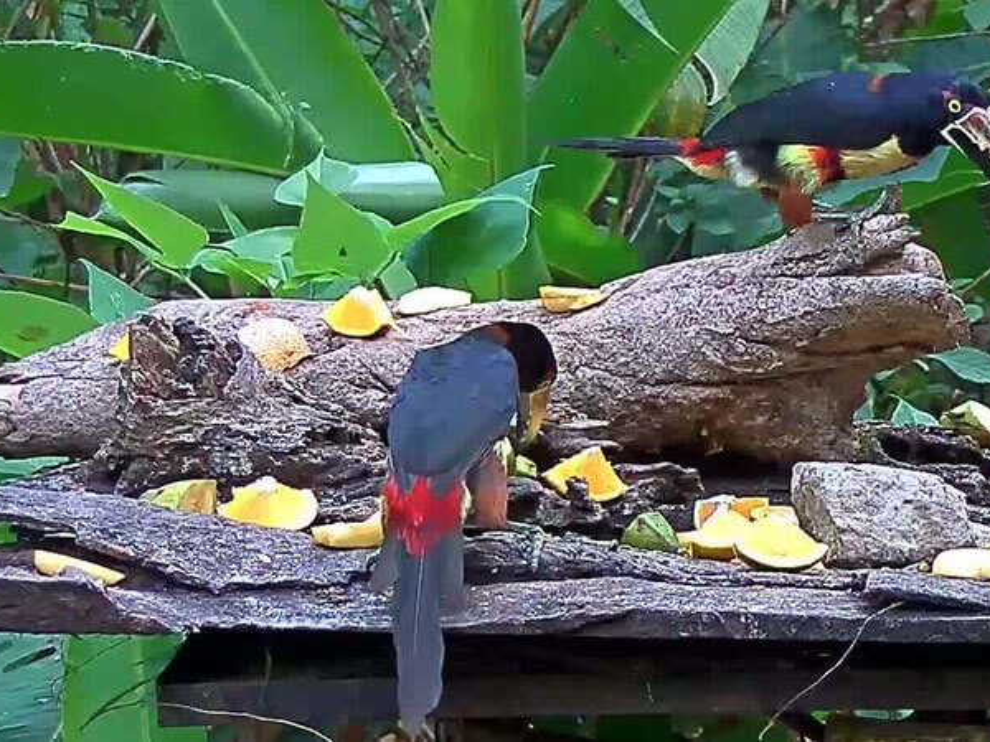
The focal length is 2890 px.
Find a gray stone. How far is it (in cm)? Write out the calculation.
Pixel: (878, 513)
Edge pixels: (792, 497), (972, 531)
Size in pixels = √((972 - 792)² + (531 - 497)²) = 183 px
Actual size ≈ 12.0 cm
Depth = focal length · actual size / size in pixels = 2890 · 12.0 / 183 = 189.5 cm
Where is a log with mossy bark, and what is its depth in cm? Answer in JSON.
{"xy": [616, 370], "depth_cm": 214.3}
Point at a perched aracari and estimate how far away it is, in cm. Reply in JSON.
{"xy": [848, 140], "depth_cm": 228.1}
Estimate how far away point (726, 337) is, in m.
2.116
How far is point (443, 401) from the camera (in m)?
1.807
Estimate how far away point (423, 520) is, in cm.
172.9
